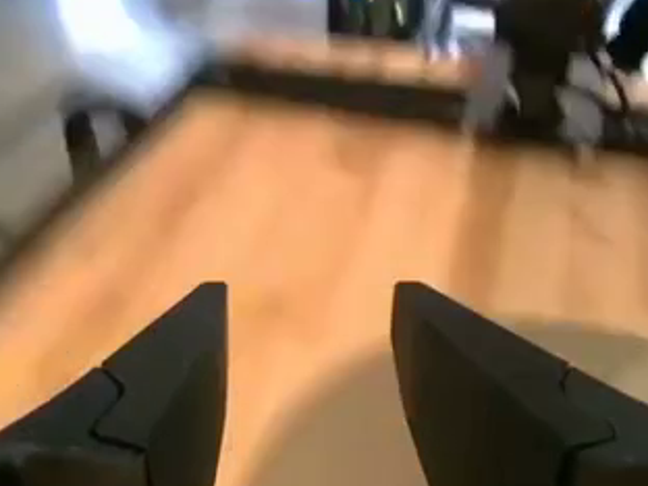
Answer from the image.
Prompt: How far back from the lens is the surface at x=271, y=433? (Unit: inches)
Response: The camera is 16.2 inches from the surface at x=271, y=433.

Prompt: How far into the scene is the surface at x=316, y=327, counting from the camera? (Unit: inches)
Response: Somewhere near 19.0 inches.

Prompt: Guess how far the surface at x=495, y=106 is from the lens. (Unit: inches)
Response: It's about 26.9 inches away.

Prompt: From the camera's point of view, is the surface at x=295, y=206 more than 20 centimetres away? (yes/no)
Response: yes

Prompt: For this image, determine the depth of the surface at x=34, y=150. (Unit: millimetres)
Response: Roughly 2307 millimetres.

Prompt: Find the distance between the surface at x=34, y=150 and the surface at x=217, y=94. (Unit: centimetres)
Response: 180.3 centimetres or so.

